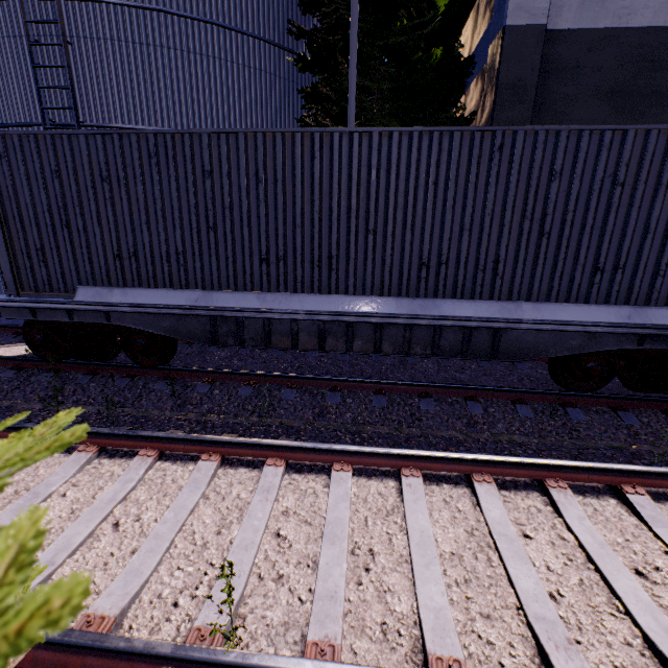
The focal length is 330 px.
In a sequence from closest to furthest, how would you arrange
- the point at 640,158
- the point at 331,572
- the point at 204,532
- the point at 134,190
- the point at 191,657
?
the point at 191,657 → the point at 331,572 → the point at 204,532 → the point at 640,158 → the point at 134,190

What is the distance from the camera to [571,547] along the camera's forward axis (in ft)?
9.84

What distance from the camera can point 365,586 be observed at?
8.57ft

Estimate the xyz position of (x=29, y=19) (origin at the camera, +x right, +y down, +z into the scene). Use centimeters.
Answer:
(-831, -859, 912)

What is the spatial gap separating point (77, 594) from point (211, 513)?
357 cm

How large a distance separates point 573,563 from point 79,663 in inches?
144

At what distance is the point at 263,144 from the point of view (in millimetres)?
4906

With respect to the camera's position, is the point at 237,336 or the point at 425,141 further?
the point at 237,336

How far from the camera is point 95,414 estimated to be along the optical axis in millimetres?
5215

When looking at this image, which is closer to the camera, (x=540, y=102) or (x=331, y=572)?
(x=331, y=572)

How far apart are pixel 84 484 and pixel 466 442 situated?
469cm

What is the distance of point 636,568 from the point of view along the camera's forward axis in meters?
2.82

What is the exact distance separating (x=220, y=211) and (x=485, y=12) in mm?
10601

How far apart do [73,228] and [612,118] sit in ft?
39.7

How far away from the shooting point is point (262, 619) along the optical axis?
2373mm

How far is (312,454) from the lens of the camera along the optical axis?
3912 millimetres

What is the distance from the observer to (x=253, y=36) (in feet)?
35.3

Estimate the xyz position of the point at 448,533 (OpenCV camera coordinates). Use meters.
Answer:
(1.06, 1.85, 3.09)

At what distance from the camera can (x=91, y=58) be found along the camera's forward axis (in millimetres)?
9656

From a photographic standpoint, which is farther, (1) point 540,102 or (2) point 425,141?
(1) point 540,102

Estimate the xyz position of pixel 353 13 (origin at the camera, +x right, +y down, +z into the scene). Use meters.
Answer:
(0.43, -7.20, 7.49)

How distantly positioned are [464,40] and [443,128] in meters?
10.8

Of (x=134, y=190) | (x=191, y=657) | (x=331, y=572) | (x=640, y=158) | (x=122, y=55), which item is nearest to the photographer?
(x=191, y=657)
